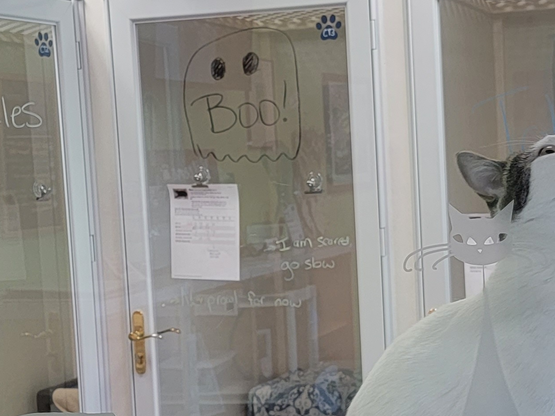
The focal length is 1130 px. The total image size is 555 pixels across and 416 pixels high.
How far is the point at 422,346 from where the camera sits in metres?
1.42

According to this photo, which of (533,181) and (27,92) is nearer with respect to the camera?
(533,181)

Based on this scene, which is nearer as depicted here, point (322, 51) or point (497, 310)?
point (497, 310)

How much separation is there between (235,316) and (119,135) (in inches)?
13.2

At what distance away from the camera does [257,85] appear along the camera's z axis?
1.74 metres

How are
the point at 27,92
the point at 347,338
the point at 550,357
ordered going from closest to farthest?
1. the point at 550,357
2. the point at 347,338
3. the point at 27,92

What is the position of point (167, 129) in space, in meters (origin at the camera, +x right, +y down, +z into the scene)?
(-0.17, -0.12, 1.73)

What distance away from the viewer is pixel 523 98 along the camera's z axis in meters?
1.37

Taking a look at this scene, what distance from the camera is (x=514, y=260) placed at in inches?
52.7

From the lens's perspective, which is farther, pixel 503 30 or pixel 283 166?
pixel 283 166

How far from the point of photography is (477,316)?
1.35 m

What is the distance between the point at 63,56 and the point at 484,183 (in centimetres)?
73

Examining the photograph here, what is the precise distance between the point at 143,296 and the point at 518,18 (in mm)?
750

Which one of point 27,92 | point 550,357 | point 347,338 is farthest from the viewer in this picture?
point 27,92

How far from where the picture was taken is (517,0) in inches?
56.8

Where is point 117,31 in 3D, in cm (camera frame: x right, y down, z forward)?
(-24, -27, 172)

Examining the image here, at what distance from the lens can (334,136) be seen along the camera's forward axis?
5.48ft

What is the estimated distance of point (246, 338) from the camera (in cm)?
178

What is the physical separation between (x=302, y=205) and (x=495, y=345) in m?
0.48

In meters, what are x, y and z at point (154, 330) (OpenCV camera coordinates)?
(-0.20, 0.20, 1.82)

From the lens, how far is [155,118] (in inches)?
68.8

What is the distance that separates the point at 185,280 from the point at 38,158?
1.04 feet

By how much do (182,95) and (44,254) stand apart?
364 millimetres
